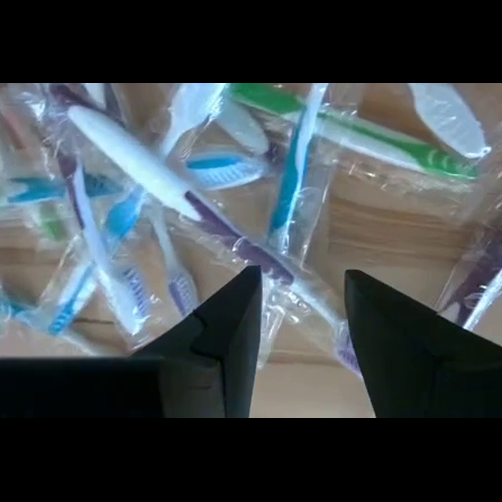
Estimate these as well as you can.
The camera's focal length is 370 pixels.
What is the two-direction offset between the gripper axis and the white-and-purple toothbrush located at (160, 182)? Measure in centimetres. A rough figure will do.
Left by 5cm and up by 2cm.
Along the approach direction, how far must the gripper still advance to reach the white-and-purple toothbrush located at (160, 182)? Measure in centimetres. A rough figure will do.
4cm.
